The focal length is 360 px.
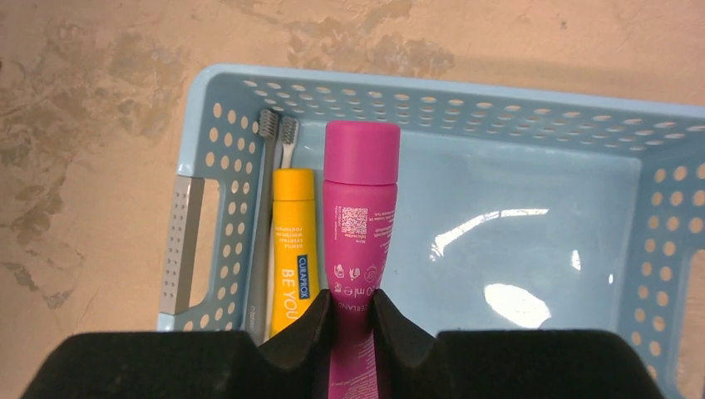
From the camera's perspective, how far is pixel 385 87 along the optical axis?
19.0 cm

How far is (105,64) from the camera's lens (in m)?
0.305

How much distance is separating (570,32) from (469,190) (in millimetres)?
133

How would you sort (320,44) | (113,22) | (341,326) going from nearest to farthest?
1. (341,326)
2. (320,44)
3. (113,22)

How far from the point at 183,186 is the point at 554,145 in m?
0.238

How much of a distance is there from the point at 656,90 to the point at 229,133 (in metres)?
0.290

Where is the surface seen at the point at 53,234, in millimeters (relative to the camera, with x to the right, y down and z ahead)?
(-266, 27, 311)

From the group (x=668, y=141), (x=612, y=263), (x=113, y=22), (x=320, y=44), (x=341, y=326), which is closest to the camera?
(x=341, y=326)

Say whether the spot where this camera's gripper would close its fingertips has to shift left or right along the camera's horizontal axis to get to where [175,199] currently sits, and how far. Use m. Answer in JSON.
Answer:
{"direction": "left", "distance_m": 0.101}

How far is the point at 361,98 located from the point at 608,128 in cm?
13.8

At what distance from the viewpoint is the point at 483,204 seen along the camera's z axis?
257 millimetres

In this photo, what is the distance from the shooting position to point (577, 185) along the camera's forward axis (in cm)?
24.9

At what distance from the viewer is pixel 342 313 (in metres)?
0.133

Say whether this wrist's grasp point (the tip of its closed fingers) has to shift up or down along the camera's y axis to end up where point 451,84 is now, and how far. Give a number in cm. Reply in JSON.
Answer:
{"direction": "up", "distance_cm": 9.6}

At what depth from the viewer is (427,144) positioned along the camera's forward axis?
10.34 inches

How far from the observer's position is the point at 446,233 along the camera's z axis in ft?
0.856

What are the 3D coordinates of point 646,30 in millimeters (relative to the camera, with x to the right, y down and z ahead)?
(199, -120, 247)

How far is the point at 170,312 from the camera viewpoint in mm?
203

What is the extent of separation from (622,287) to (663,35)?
17.5 centimetres

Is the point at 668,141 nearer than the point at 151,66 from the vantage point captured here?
Yes

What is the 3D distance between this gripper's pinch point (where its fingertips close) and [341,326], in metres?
0.017

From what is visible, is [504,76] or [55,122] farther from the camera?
[55,122]

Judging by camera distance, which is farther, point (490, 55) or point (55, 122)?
point (55, 122)

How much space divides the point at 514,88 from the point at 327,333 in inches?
5.97

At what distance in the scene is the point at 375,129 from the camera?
0.127 metres

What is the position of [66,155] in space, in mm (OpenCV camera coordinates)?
(-254, -42, 310)

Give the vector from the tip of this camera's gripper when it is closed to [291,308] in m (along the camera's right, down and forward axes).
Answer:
(-0.046, 0.039, 0.110)
